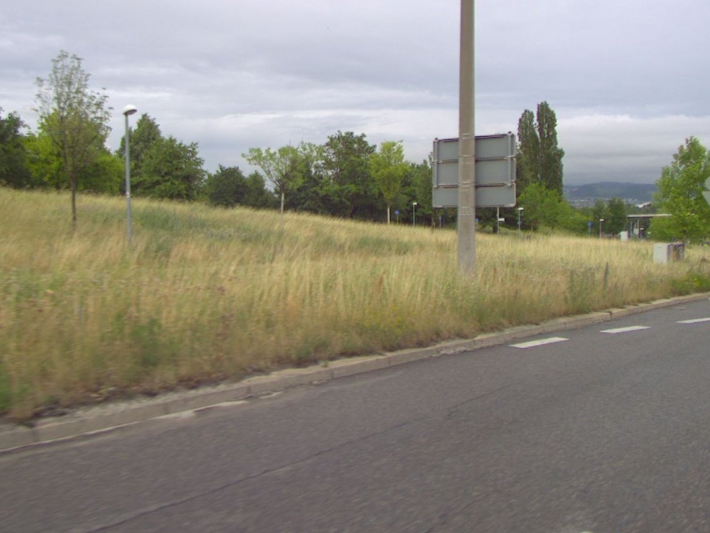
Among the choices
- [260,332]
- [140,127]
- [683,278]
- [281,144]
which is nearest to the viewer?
[260,332]

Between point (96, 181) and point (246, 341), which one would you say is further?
point (96, 181)

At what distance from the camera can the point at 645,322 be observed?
13812 millimetres

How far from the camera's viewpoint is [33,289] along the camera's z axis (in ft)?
24.9

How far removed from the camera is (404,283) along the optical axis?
11.1 meters

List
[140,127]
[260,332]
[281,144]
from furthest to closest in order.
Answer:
[140,127] > [281,144] > [260,332]

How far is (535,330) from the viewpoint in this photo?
11.6m

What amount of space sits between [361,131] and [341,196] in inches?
314

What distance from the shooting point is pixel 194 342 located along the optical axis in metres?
6.59

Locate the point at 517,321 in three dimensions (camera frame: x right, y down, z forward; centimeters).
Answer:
(276, 92, 1180)

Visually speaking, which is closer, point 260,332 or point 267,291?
point 260,332

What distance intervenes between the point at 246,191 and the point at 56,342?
72883mm

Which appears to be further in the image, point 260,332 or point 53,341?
point 260,332

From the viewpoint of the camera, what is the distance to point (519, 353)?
31.0 ft

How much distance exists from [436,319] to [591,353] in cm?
211

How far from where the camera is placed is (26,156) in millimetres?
54948

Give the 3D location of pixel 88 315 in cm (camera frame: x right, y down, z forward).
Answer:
(-274, 49, 634)

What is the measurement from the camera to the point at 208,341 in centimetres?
688

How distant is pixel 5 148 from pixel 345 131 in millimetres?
39833

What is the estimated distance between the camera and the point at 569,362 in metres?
8.77

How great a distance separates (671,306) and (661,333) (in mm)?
5643

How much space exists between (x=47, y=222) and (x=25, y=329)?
46.6 ft

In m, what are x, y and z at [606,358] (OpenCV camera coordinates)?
(3.33, 1.18, 9.37)
